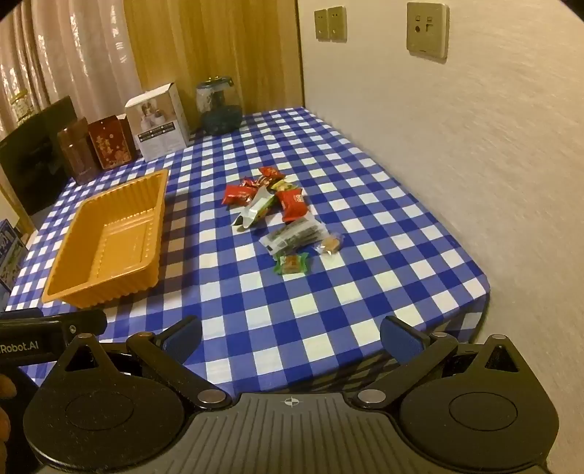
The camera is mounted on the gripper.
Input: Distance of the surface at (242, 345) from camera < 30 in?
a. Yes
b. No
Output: a
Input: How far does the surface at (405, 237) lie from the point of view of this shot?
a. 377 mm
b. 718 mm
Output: a
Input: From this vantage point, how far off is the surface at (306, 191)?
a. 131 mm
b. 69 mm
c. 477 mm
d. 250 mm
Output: c
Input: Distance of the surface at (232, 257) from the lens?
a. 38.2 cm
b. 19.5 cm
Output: a
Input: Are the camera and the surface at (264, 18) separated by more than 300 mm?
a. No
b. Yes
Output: b
